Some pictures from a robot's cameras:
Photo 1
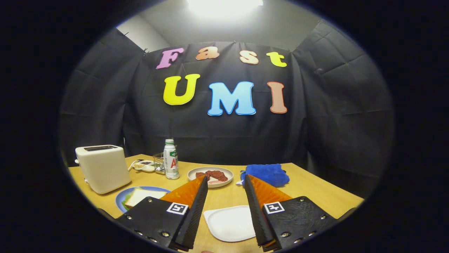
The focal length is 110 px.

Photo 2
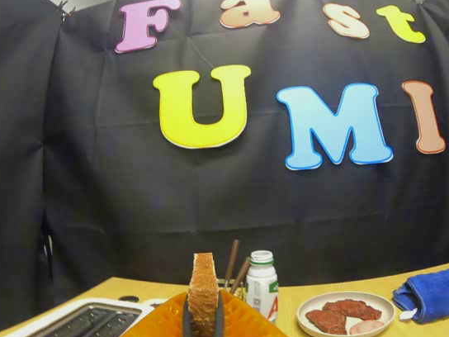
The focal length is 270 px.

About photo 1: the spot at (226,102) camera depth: 85.0 cm
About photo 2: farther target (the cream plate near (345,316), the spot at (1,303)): The spot at (1,303)
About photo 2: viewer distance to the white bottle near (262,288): 40.7 cm
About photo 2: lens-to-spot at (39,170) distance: 84.8 cm
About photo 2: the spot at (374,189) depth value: 78.7 cm
